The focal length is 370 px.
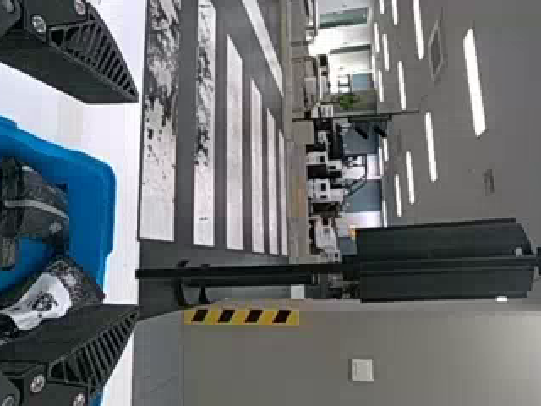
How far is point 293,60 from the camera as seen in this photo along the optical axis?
7854 mm

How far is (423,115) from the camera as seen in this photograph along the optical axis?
7228mm

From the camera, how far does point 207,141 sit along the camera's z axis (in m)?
3.119

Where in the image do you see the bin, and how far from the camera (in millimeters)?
(88, 195), 497 millimeters

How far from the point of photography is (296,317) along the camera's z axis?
7.708 ft

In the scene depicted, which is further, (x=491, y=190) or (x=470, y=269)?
(x=491, y=190)

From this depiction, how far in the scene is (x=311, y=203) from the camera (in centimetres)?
1007.6

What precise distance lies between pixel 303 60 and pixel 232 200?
5631 millimetres

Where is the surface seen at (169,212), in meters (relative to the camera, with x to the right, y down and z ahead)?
(-0.664, 0.061, 2.421)

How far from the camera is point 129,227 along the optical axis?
2.222ft

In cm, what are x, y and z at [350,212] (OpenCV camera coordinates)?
(236.2, 27.5, 1083.6)

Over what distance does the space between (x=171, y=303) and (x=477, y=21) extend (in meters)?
4.487

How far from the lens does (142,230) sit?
209.0 centimetres

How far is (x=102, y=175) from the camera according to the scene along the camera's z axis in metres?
0.498

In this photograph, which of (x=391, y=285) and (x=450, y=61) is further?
(x=450, y=61)

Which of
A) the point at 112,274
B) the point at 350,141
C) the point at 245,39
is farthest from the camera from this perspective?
the point at 350,141

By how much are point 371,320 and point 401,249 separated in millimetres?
816

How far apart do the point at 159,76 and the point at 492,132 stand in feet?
11.466
